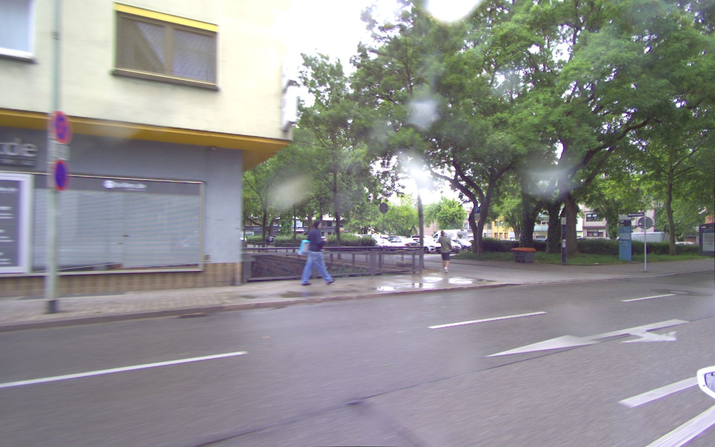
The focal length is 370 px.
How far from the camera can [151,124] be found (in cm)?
855

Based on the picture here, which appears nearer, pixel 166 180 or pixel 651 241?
pixel 166 180

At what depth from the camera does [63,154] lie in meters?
7.01

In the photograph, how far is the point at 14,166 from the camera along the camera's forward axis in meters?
8.27

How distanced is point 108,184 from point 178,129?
219 centimetres

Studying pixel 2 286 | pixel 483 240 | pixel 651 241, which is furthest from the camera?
pixel 651 241

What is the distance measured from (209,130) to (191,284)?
12.7ft

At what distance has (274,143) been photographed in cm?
989

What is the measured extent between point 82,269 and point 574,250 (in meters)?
23.9

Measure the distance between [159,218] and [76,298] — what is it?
2.46m

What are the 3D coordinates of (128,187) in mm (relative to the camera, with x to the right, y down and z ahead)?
(-5745, -924, 9101)

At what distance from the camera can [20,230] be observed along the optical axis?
8.26 m

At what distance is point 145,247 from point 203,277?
157 centimetres

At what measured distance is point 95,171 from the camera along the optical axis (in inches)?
348

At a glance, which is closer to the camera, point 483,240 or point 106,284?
point 106,284

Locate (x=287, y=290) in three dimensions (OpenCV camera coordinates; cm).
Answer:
(-218, 185, 1096)

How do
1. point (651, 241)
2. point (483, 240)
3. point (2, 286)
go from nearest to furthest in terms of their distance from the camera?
point (2, 286) → point (483, 240) → point (651, 241)

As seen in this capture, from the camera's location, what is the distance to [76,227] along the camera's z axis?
8689 millimetres

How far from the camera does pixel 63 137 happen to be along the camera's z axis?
696cm

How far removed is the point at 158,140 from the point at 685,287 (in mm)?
15226

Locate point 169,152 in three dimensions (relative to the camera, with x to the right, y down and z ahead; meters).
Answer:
(-4.93, -1.83, 9.51)

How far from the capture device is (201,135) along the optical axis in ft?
30.3

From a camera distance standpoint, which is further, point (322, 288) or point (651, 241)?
point (651, 241)
